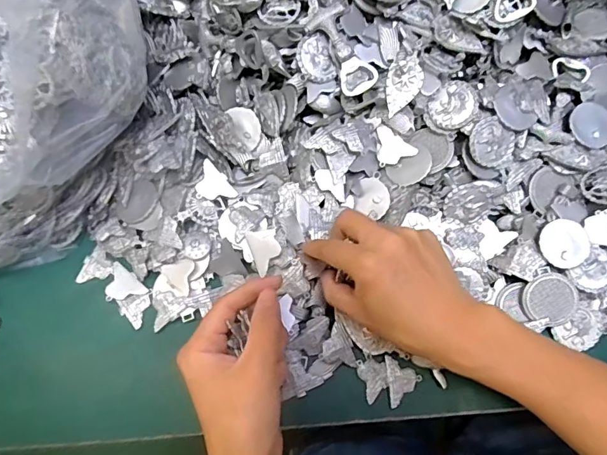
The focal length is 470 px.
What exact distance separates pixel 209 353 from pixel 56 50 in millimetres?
214

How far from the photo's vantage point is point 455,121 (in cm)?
36.0

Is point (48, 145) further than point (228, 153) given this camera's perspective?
No

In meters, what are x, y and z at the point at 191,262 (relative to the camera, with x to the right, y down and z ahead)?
(-0.086, 0.027, 0.367)

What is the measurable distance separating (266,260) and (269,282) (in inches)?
1.74

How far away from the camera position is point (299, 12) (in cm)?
37.5

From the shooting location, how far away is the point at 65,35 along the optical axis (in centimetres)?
31.4

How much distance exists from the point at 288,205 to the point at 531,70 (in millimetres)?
225

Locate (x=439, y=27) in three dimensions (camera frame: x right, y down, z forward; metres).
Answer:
(0.106, -0.156, 0.365)

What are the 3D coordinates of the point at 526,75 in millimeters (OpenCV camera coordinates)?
(180, -123, 376)

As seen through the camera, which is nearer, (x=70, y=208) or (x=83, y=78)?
(x=83, y=78)

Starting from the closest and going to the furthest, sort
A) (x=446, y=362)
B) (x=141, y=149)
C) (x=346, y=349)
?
(x=446, y=362)
(x=346, y=349)
(x=141, y=149)

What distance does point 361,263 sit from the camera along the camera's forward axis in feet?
0.953

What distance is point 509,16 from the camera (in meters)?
0.358

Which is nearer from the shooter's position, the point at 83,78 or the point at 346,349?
the point at 83,78

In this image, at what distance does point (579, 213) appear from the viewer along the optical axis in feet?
1.190

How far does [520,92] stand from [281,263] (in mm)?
226

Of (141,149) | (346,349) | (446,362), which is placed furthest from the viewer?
(141,149)

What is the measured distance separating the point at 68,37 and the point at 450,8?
274 millimetres

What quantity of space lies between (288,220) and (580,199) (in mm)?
230

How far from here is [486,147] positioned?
14.03 inches

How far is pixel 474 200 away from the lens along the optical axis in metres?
0.365

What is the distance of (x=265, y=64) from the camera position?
0.383 meters
